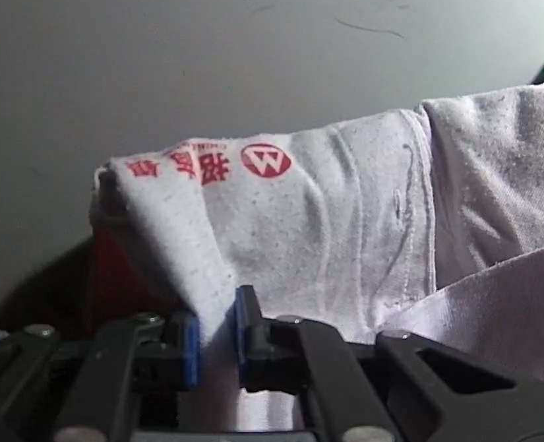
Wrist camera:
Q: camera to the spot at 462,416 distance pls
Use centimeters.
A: The spot at 462,416 sits about 6.6 centimeters away.
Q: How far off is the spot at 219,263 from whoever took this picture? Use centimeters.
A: 14.7 centimeters or so.
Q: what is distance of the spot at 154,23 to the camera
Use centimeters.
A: Roughly 30.2 centimeters.
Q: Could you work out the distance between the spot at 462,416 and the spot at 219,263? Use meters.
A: It's about 0.094 meters.
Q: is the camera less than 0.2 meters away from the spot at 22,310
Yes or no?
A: no
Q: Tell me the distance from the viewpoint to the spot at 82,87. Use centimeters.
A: Close to 31.8 centimeters.
